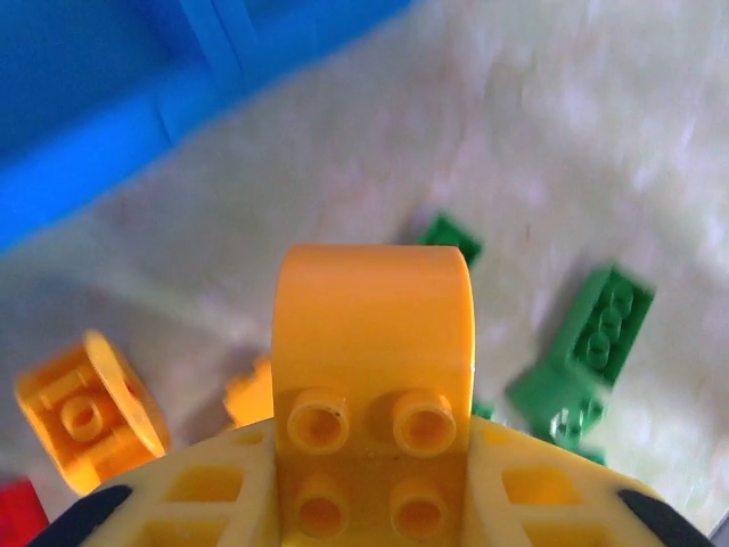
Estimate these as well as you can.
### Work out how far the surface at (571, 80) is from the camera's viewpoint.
Approximately 11.6in

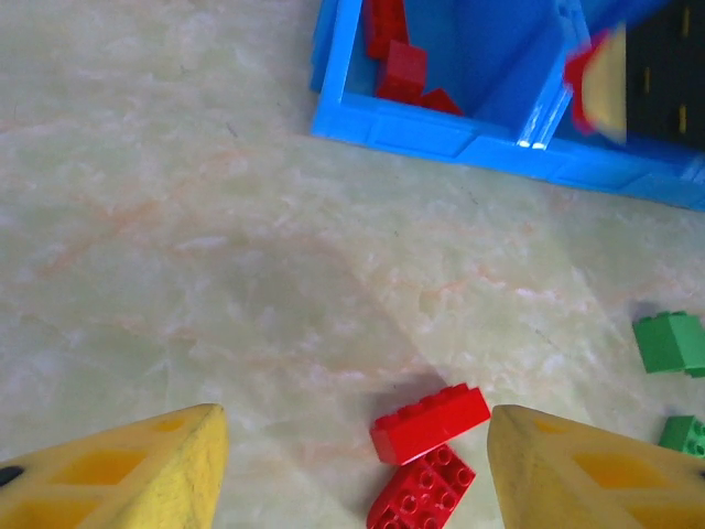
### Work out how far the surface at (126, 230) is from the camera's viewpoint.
Approximately 10.2in

